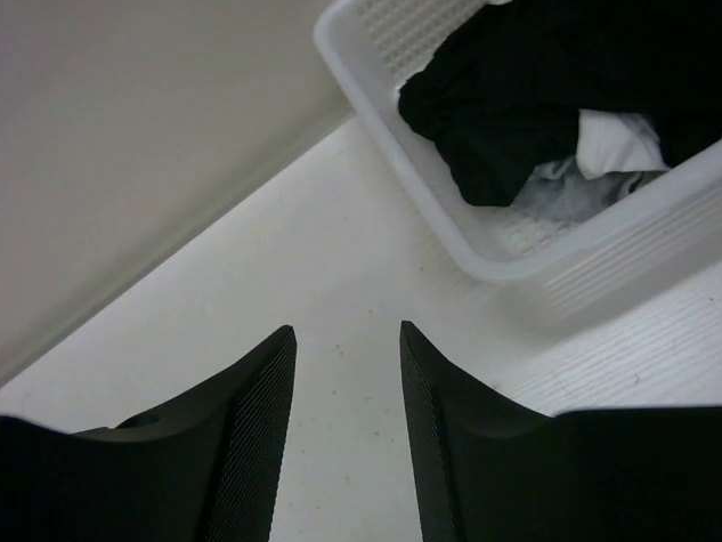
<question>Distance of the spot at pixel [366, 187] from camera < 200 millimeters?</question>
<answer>no</answer>
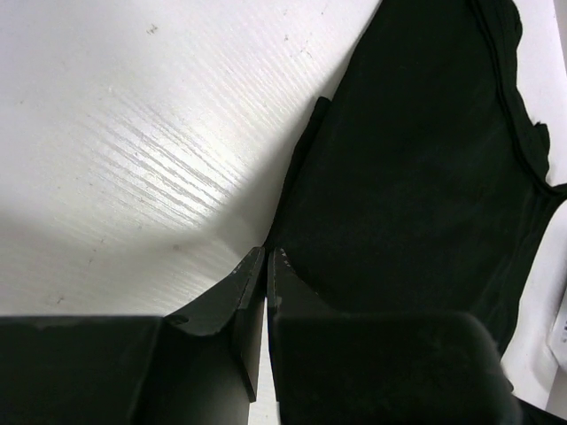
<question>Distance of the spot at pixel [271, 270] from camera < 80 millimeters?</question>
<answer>no</answer>
